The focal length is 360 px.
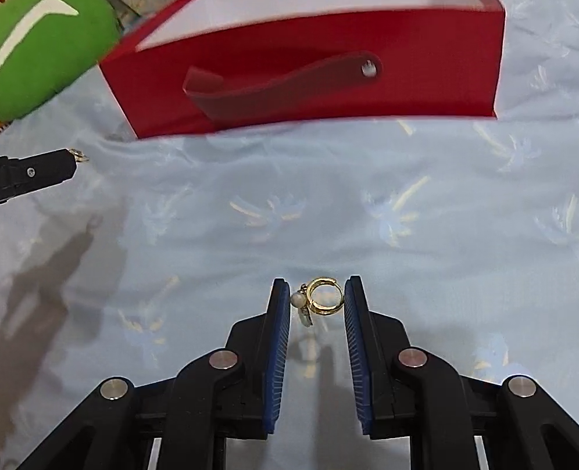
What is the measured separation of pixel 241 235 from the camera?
22.0 cm

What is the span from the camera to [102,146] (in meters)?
0.340

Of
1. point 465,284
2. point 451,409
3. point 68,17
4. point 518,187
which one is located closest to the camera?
point 451,409

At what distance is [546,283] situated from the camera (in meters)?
0.150

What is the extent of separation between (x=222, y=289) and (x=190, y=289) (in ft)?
0.069

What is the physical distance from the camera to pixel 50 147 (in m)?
0.383

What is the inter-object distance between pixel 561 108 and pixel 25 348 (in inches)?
17.99

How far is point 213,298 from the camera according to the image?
0.196 m

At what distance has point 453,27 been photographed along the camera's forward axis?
0.185 metres

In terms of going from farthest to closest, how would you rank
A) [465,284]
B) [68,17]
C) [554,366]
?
[68,17] → [465,284] → [554,366]

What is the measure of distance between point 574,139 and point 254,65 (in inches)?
9.78

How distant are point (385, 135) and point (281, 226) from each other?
99 millimetres

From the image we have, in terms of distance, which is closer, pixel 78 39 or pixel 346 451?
pixel 346 451

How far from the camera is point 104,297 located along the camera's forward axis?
0.212 m

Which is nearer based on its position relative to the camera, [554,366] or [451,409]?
[451,409]

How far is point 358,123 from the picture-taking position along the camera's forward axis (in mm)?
251

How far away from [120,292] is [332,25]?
0.219 metres

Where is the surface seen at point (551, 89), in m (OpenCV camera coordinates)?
(0.233, -0.126, 0.240)

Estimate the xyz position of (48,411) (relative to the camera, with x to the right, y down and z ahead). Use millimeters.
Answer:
(-151, 112, 167)

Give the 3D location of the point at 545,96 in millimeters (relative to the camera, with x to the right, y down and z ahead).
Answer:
(220, -116, 236)

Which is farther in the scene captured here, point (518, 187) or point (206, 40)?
point (206, 40)

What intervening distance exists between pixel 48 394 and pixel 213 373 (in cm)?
18.2

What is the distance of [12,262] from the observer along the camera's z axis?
261mm
